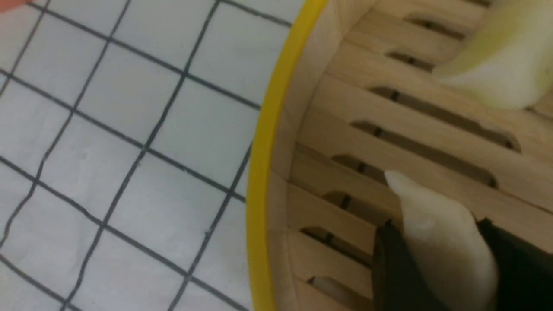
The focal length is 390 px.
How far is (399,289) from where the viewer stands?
0.272 feet

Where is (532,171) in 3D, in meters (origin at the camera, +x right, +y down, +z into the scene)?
(0.086, 0.003, 0.136)

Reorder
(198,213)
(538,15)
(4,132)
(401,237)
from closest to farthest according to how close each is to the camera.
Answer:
(401,237) < (538,15) < (198,213) < (4,132)

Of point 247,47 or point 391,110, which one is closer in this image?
point 391,110

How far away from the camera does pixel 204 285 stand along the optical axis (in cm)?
17.6

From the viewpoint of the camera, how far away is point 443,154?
5.64 inches

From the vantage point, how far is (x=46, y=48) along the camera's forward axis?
8.73 inches

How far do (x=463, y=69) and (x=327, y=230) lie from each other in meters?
0.076

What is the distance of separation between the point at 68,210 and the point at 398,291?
17.6 centimetres

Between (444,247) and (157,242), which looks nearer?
(444,247)

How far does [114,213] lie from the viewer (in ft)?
0.632

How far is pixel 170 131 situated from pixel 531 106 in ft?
0.507

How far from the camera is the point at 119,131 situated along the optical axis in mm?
201

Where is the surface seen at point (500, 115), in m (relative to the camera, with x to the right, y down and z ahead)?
(0.077, -0.017, 0.141)

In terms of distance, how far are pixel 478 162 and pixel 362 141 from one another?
0.134ft

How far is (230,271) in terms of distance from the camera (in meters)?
0.174

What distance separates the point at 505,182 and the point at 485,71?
0.039 meters

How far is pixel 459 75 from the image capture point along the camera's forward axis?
5.56 inches

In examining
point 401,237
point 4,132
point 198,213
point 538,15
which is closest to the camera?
point 401,237

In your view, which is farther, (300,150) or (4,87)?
(4,87)

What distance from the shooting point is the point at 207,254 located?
7.02 inches

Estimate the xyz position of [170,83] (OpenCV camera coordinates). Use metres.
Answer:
(-0.058, -0.041, 0.200)

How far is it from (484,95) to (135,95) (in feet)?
0.528
